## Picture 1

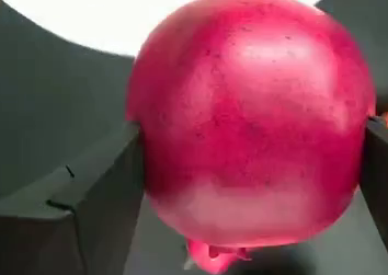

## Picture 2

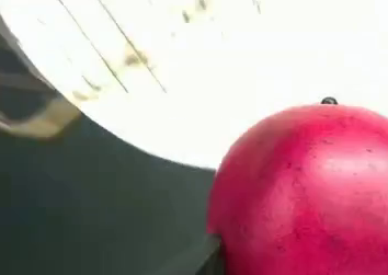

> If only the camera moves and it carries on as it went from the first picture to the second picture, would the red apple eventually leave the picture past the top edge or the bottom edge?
the bottom edge
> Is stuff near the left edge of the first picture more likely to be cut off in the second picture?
no
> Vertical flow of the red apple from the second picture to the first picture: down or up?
up
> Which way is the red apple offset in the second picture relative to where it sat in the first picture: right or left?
right
